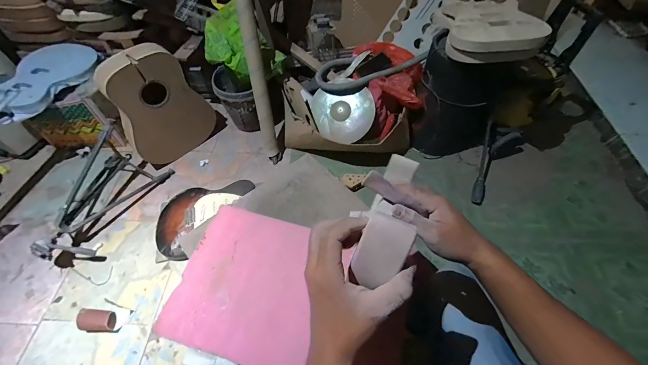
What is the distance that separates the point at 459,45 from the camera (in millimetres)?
1004

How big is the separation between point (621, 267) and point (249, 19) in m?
1.678

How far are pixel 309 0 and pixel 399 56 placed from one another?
52.9 cm

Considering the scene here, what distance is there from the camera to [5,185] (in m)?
1.331

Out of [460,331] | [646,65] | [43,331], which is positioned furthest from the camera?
[646,65]

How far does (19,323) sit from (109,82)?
90.0 cm

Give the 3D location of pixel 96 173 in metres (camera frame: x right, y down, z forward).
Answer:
(-1.030, -0.042, 1.317)

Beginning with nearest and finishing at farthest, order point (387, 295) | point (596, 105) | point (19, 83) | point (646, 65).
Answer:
point (387, 295) < point (19, 83) < point (596, 105) < point (646, 65)

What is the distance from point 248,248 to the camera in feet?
2.425

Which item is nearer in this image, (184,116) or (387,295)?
(387,295)

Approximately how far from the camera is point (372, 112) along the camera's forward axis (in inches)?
50.04

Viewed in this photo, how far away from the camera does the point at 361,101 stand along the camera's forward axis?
1.254 m

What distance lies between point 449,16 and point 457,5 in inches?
1.76

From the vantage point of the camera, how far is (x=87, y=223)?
123.3cm

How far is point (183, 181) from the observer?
52.26 inches

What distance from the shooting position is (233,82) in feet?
4.734

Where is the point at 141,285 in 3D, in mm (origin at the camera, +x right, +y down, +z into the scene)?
(-681, 385, 1090)

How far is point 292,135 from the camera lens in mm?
1375

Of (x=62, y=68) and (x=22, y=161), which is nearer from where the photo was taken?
(x=62, y=68)

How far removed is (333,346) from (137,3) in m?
1.622

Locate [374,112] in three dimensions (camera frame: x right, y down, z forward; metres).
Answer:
(0.220, -0.306, 1.276)

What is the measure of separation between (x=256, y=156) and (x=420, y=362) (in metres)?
1.108

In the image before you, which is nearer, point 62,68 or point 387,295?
point 387,295
